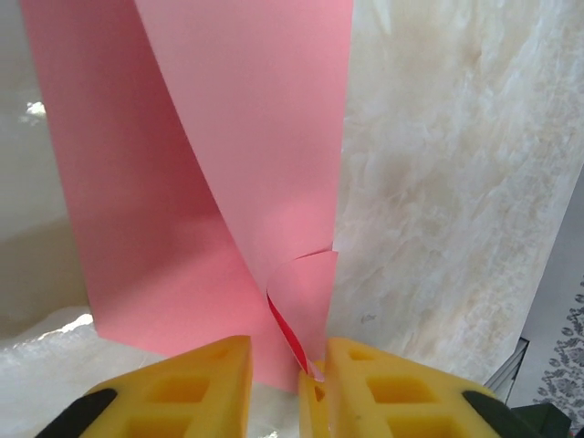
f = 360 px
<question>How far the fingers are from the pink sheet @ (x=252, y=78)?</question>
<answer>Distance is 7.8 cm.</answer>
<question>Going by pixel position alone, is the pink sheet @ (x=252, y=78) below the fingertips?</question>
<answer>No.</answer>
